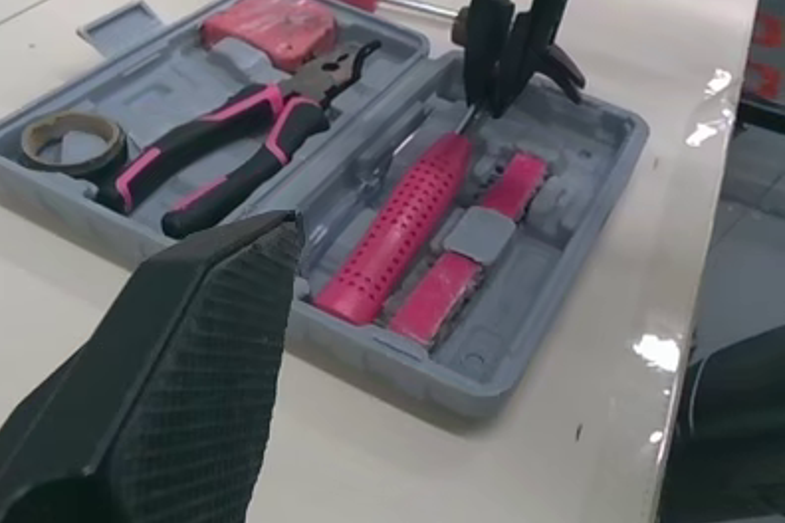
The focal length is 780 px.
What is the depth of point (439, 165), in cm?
34.1
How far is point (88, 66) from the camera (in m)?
0.39
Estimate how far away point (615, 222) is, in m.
0.35
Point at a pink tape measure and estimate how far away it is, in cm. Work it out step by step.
Pixel: (272, 22)
Opposite edges: (222, 10), (333, 46)
Span in pixels = sqrt((333 - 222)**2 + (46 - 10)**2) = 117 px
Actual span ~ 6.1 cm
Depth = focal length * actual span / span in pixels = 780 * 6.1 / 117 = 40.7 cm
